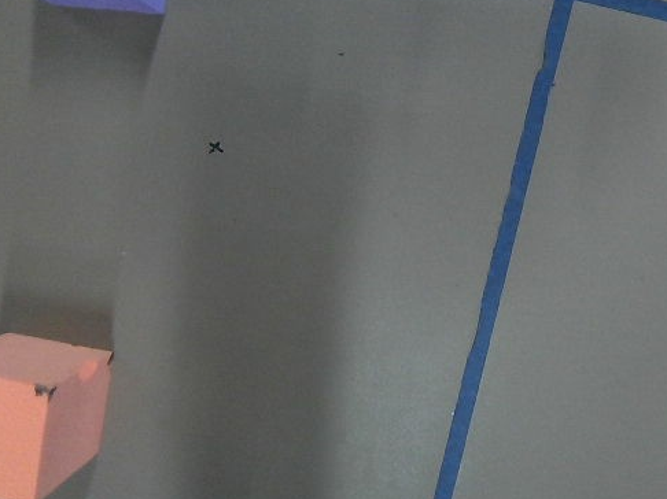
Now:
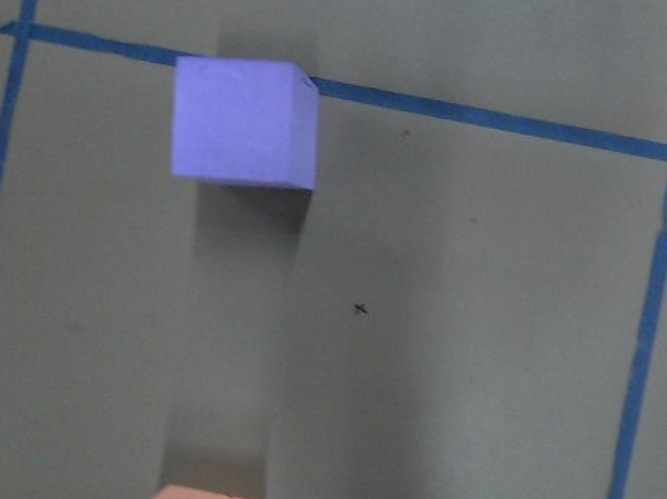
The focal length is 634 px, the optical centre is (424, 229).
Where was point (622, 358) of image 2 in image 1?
[494, 205]
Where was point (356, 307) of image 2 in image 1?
[210, 145]
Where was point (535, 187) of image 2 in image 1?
[408, 17]
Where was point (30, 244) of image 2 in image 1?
out of view
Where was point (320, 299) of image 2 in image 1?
[172, 135]
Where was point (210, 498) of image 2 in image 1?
[52, 346]
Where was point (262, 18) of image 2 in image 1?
out of view
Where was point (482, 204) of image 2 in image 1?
[350, 35]
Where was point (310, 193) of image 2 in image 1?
[161, 19]
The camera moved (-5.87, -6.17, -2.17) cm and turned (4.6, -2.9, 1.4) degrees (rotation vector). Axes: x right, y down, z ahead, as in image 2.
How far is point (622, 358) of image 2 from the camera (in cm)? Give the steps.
Match in image 1: (494, 205)
Lens distortion: small
With the camera's turn undone = (494, 205) rotated by (-4.6, 2.9, -1.4) degrees = (527, 254)
Disparity in y = 254 - 358 = -104 px
Pixels from centre = 254 - 229 = 25 px
Depth = (focal length · move down - pixels from centre · move ahead) / disparity = (634 · (-6.17) - 25 · (-2.17)) / (-104) = (-3911.78 - (-54.25)) / (-104) = -3857.53 / (-104) = 37.1 cm
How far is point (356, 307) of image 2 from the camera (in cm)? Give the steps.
Match in image 1: (210, 145)
Lens distortion: small
With the camera's turn undone = (210, 145) rotated by (-4.6, 2.9, -1.4) degrees = (245, 202)
Disparity in x = 245 - 356 = -111 px
Pixels from centre = 245 - 424 = -179 px
Depth = (focal length · move right - pixels from centre · move ahead) / disparity = (634 · (-5.87) - (-179) · (-2.17)) / (-111) = (-3721.58 - 388.43) / (-111) = -4110.01 / (-111) = 37.0 cm
